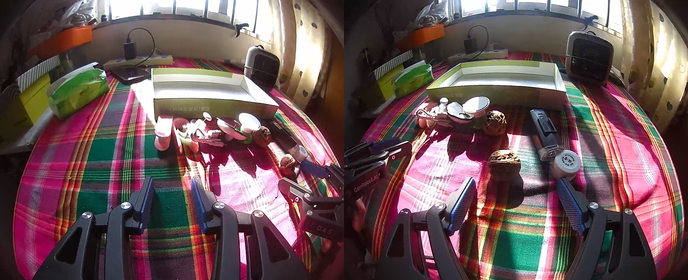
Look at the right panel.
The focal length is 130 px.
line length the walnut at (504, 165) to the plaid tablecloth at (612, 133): 17.4cm
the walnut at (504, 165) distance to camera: 11.1cm
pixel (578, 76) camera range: 27.0cm
